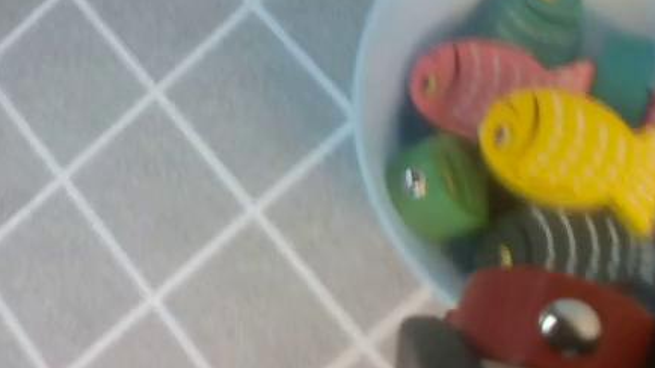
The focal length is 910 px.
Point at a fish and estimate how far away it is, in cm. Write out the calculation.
Position in the image: (577, 159)
Opposite edges: (560, 208), (592, 97)
Size in pixels = √((592 − 560)² + (208 − 97)²) = 116 px
Physical size ≈ 2.5 cm
Distance from the camera = focal length × physical size / size in pixels = 910 × 2.5 / 116 = 19.6 cm
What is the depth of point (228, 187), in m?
0.261
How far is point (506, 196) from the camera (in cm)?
21.1
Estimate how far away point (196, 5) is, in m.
0.273
